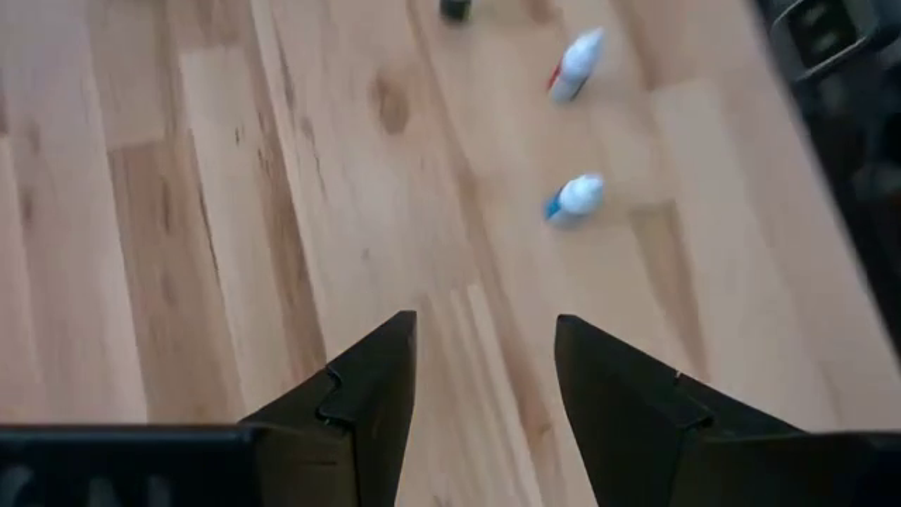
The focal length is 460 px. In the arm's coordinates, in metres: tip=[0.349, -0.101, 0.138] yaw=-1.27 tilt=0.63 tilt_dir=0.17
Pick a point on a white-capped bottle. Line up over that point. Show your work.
White-capped bottle: at (580, 58)
Going straight down, the gripper lands at: (451, 363)
Error right in the picture ≈ 0.064 m
Error up in the picture ≈ 0.153 m
Picture right, in the arm's axes = (cos(yaw), sin(yaw)) = (cos(-1.27), sin(-1.27)) = (0.296, -0.955)
Picture up, in the arm's axes = (-sin(yaw), cos(yaw)) = (0.955, 0.296)
Move = error right × picture right + error up × picture up = 0.064 × (0.296, -0.955) + 0.153 × (0.955, 0.296) = (0.165, -0.016) m
New position = tip + move = (0.349, -0.101) + (0.165, -0.016) = (0.514, -0.117) m
Distance to move = √(0.165² + (-0.016)²) = 0.166 m
Lined up already (within 0.02 m)? 0.166 ≥ 0.02, so no
